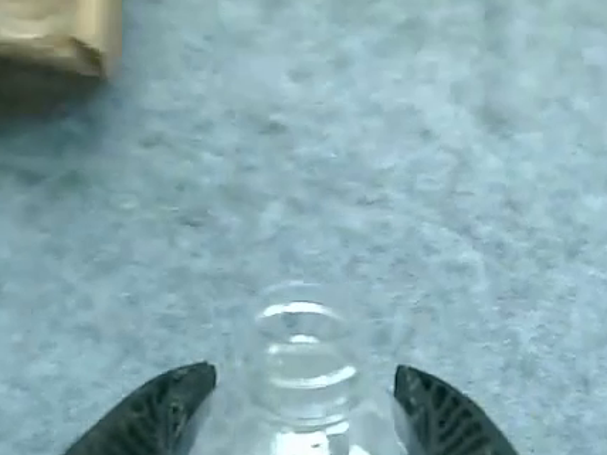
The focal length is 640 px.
- The surface at (195, 333) or the surface at (53, 58), which one's closer?
- the surface at (53, 58)
- Distance of the surface at (204, 241) from the lens? Roughly is fine.
- 19 centimetres
- How far is the surface at (444, 377) from me, looking through this camera? Roughly is fine.
- 20 centimetres
- Straight-line distance, the surface at (53, 58) to the surface at (98, 150)? Roughly is fine.
- 3 centimetres
- Estimate the distance between the camera and the surface at (98, 150). Roughly is fine.
- 18 centimetres
- Estimate the distance between the camera and the surface at (410, 194). Roughly is fine.
- 20 centimetres
